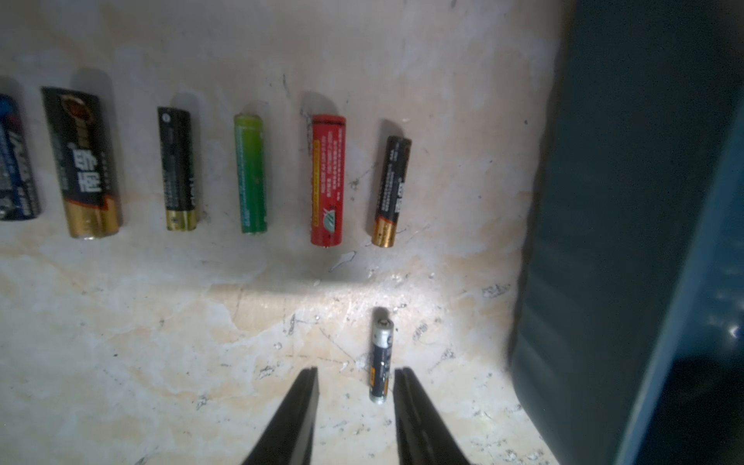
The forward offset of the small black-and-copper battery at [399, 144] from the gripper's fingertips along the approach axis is 43 millimeters.
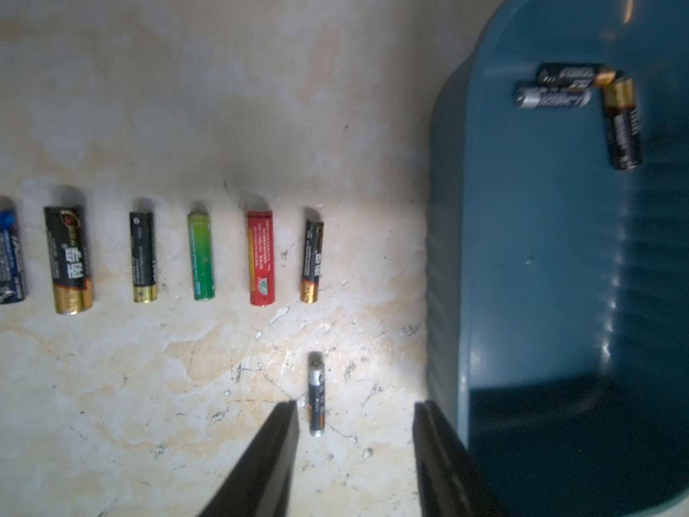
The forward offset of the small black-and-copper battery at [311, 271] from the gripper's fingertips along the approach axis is 81 millimeters.
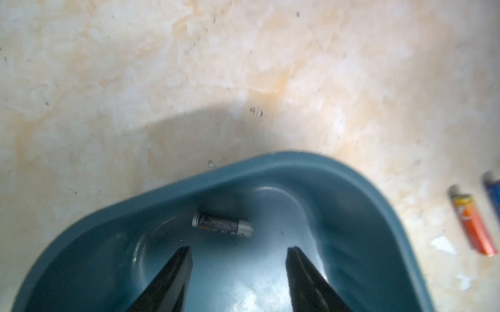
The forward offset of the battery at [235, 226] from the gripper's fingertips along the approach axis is 30 millimeters.
